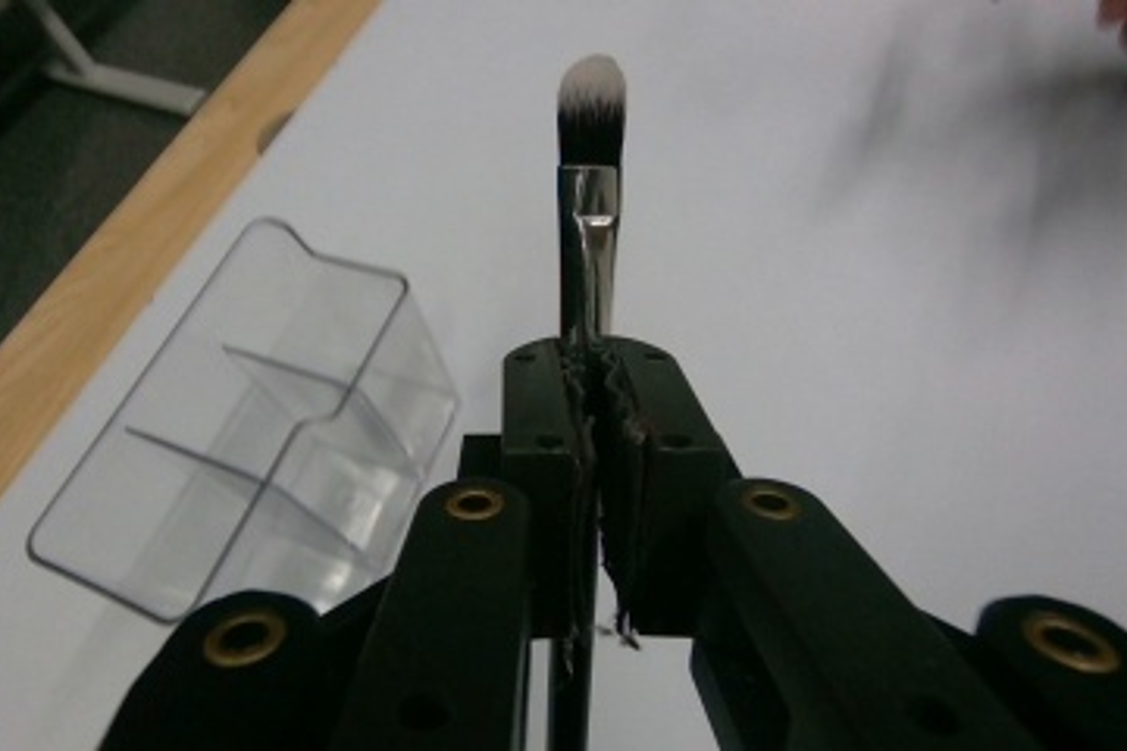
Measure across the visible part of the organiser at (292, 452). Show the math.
Real span ≈ 12.9 cm
Edge pixels: (161, 618), (402, 278)
Apparent span = √((402 - 161)² + (618 - 278)²) = 417 px
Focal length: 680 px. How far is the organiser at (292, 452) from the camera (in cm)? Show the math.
Depth = focal length × real span / apparent span = 680 × 12.9 / 417 = 21.0 cm
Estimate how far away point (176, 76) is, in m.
1.519
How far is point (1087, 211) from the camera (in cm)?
31.0
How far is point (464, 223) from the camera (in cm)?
36.1
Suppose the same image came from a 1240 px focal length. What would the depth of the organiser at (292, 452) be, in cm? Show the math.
Depth = focal length × real span / apparent span = 1240 × 12.9 / 417 = 38.4 cm
